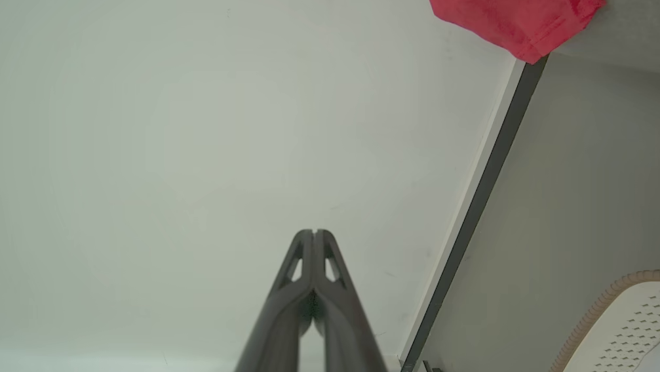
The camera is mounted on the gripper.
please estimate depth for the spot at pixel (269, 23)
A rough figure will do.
Looks like 58cm.
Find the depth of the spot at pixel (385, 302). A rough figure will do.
Approximately 94cm.
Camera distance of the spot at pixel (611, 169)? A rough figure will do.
I'd say 50cm.
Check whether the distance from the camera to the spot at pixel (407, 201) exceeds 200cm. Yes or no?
no
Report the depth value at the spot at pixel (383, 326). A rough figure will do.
Somewhere near 99cm.
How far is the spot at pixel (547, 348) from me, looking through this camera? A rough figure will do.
Around 57cm.
